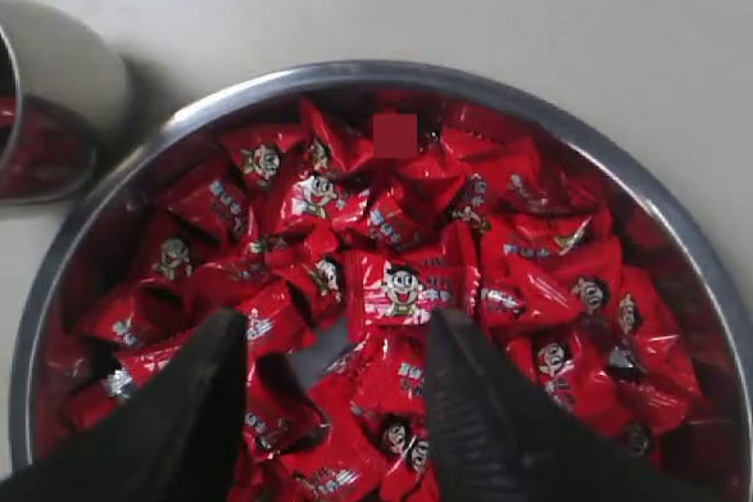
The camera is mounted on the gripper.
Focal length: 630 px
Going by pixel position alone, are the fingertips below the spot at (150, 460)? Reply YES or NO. NO
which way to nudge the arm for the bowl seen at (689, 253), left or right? Right
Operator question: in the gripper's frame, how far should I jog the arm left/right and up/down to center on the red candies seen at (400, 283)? 0.8 in to the right, 1.0 in down
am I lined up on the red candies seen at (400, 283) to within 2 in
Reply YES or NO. YES
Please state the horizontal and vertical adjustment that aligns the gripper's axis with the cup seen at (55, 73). 3.1 in to the left, 1.5 in up
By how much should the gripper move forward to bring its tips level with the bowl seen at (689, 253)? 2.4 in
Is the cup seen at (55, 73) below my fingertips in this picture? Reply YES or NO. NO
